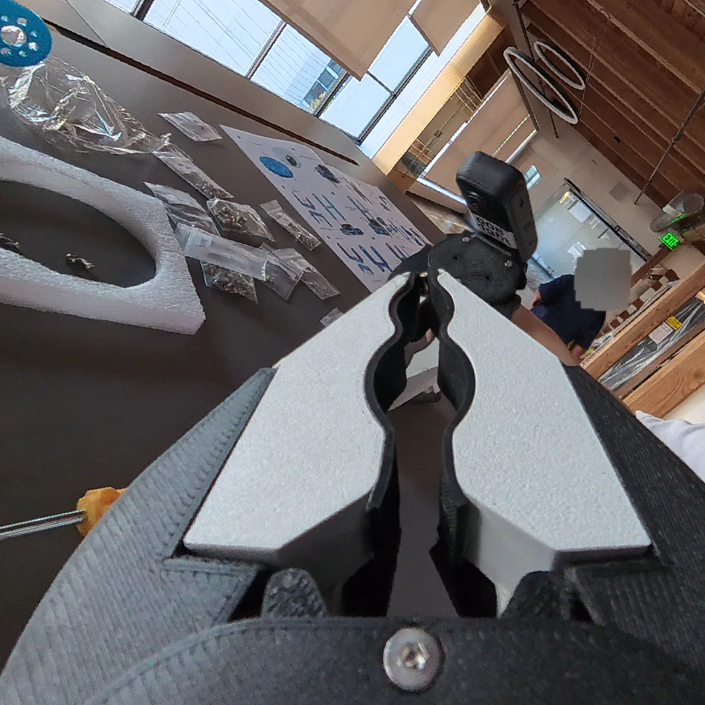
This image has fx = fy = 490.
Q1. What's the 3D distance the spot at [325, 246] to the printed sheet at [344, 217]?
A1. About 11.0 cm, straight-line.

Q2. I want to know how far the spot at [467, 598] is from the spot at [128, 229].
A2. Around 29.4 cm.

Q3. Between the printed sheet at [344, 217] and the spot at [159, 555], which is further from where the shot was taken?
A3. It would be the printed sheet at [344, 217].

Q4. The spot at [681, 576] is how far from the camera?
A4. Maybe 5.7 cm.

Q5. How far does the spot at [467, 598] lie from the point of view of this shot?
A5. Roughly 27.0 cm from the viewpoint.

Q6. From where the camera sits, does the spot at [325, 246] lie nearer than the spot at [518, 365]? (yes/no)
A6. no

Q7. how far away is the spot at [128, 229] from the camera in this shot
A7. Depth: 32.0 cm.

